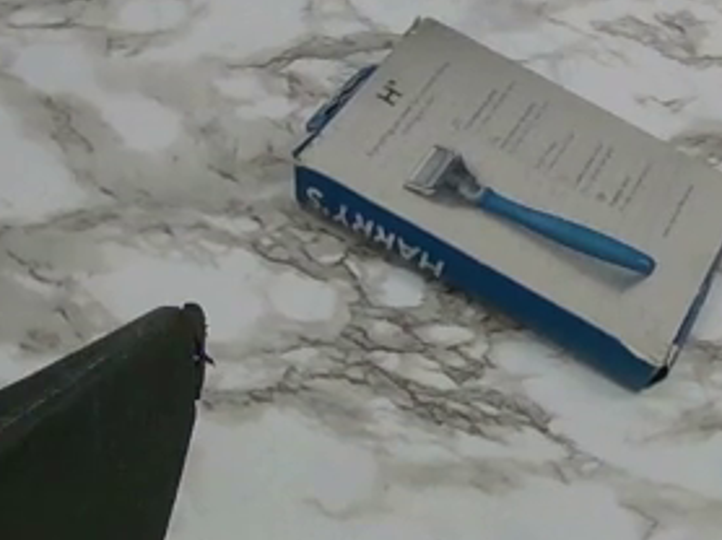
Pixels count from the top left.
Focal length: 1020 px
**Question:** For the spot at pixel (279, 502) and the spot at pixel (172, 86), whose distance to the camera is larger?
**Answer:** The spot at pixel (172, 86) is further.

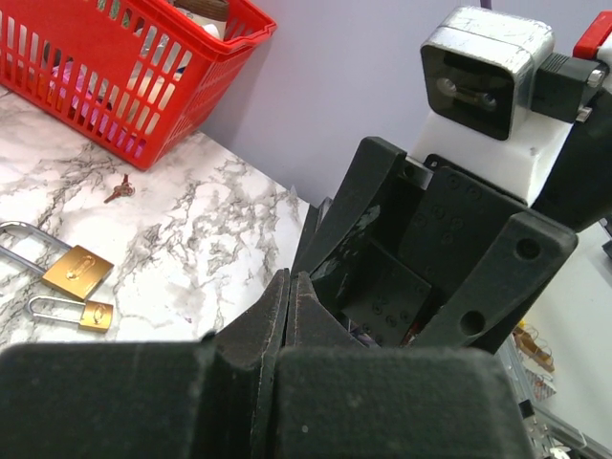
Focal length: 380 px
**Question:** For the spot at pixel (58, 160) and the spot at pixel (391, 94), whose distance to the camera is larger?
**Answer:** The spot at pixel (391, 94) is further.

